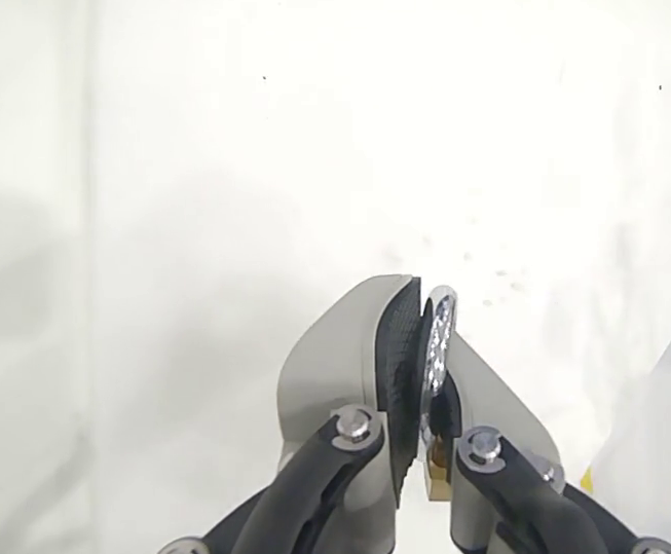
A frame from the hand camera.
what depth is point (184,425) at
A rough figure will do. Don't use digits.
six inches
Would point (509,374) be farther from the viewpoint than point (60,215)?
yes
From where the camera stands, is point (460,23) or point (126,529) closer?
point (126,529)
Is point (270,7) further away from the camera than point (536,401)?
no
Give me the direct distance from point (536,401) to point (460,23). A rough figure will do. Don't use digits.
nine inches
